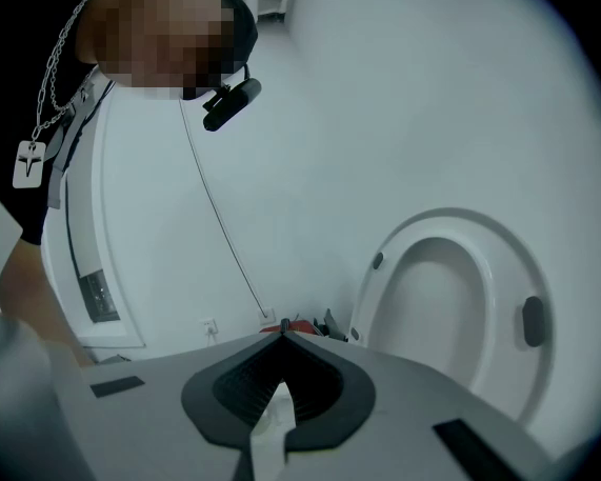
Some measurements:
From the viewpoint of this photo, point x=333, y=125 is 0.795 m away.
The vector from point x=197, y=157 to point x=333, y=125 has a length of 0.742 m.
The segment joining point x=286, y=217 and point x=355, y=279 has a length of 0.518 m.
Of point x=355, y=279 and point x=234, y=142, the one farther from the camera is point x=355, y=279.
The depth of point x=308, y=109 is 0.764 m.
